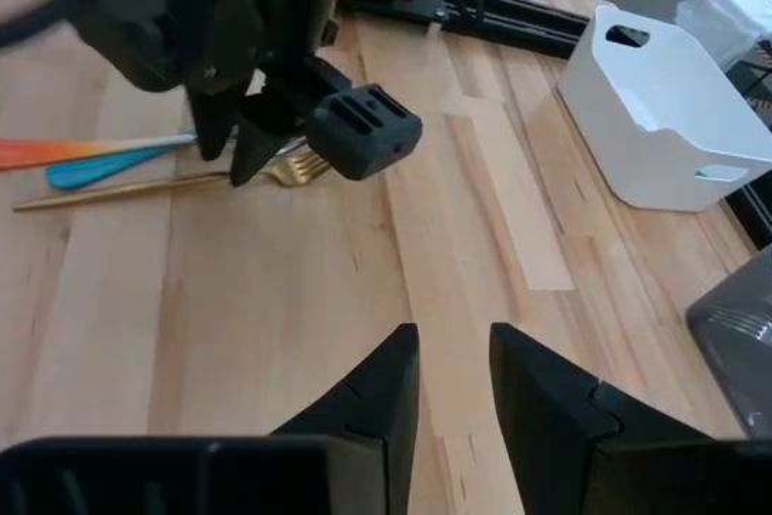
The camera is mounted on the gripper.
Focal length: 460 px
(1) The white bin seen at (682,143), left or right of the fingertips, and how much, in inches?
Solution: Should be 8 inches to the right.
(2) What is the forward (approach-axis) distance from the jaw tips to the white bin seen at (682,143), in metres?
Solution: 0.28 metres in the pointing direction.
